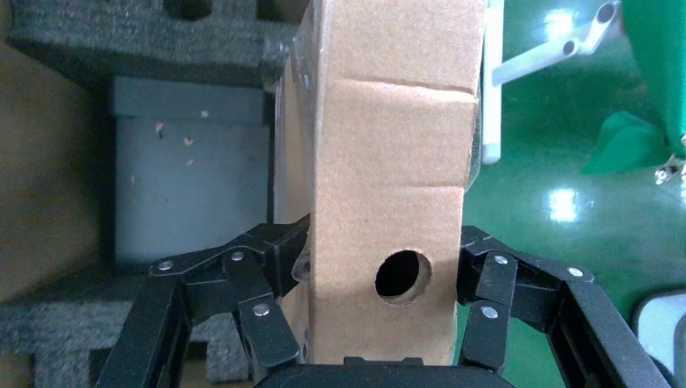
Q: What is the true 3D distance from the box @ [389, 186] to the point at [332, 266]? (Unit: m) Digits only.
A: 0.031
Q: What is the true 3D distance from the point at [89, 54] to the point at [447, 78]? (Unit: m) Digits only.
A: 0.334
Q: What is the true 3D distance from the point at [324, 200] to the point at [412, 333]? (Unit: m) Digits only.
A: 0.056
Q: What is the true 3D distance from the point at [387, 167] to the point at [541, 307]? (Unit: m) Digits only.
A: 0.063
